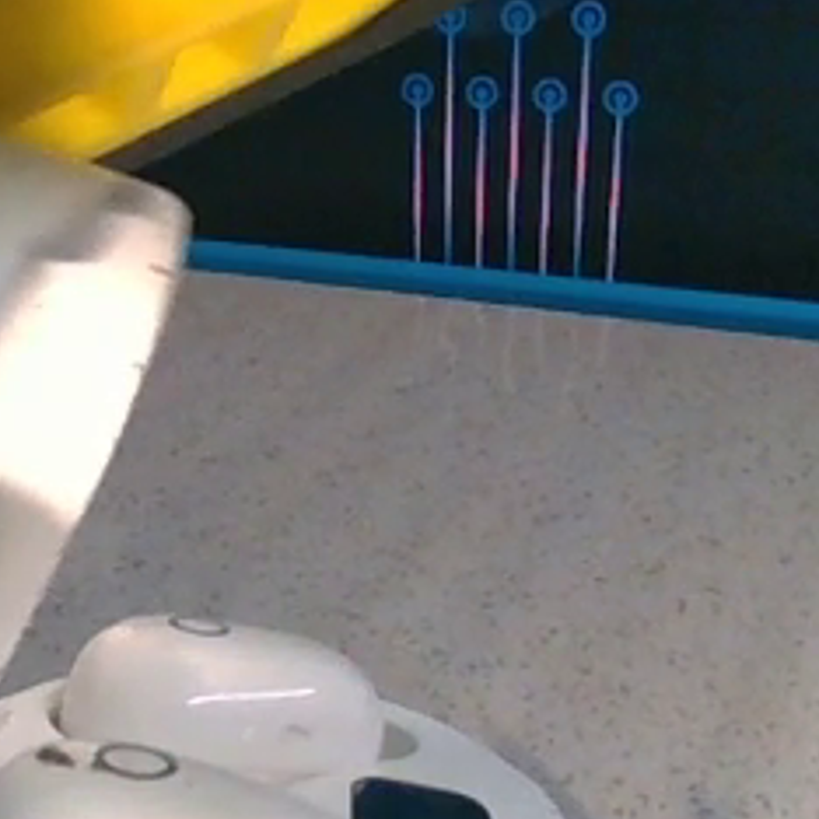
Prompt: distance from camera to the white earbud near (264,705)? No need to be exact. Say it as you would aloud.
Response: Seventy-nine millimetres

